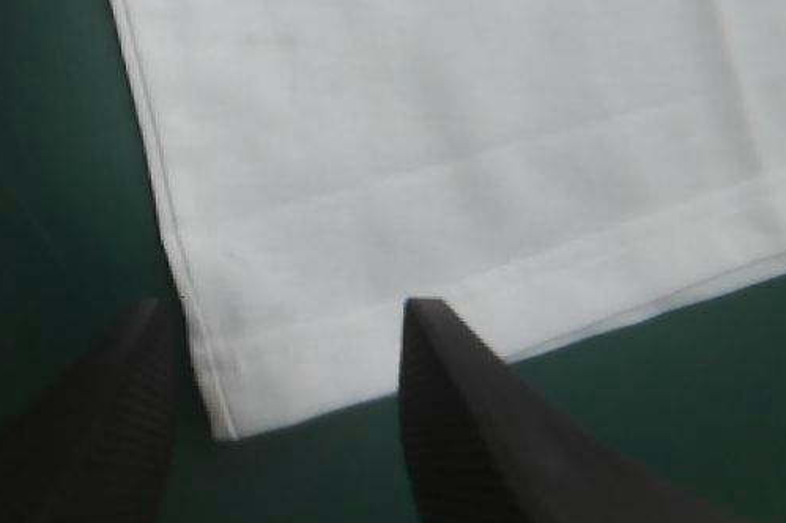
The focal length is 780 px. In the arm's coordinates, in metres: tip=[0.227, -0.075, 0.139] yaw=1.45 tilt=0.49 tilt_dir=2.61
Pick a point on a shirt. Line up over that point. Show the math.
Shirt: pixel (419, 46)
Going straight down, the gripper lands at: (237, 307)
Offset right in the picture ≈ 0.049 m
Offset up in the picture ≈ 0.063 m
Picture right, in the arm's axes = (cos(yaw), sin(yaw)) = (cos(1.45), sin(1.45)) = (0.121, 0.993)
Picture up, in the arm's axes = (-sin(yaw), cos(yaw)) = (-0.993, 0.121)
Move = offset right × picture right + offset up × picture up = 0.049 × (0.121, 0.993) + 0.063 × (-0.993, 0.121) = (-0.057, 0.056) m
New position = tip + move = (0.227, -0.075) + (-0.057, 0.056) = (0.170, -0.019) m
Distance to move = √((-0.057)² + 0.056²) = 0.080 m
Lined up before moving (within 0.02 m)? 0.080 ≥ 0.02, so no
